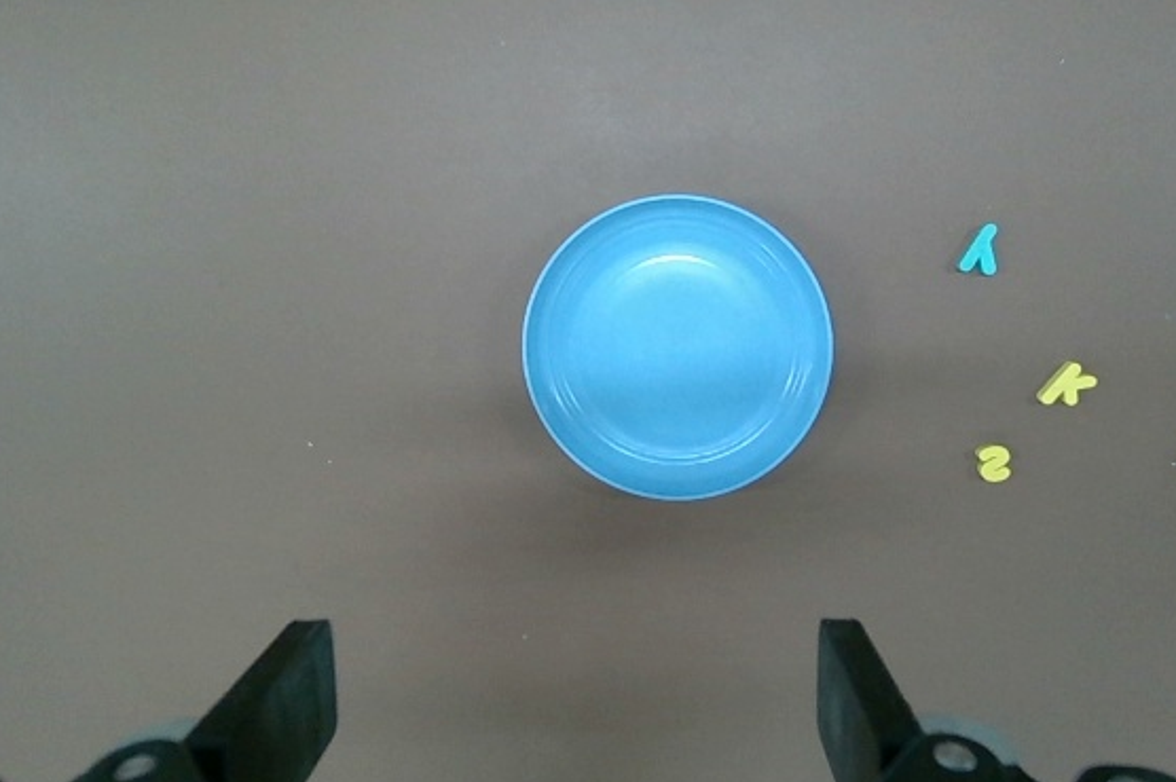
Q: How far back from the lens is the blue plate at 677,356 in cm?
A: 54.3 centimetres.
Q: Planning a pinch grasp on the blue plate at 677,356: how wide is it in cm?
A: 19.8 centimetres.
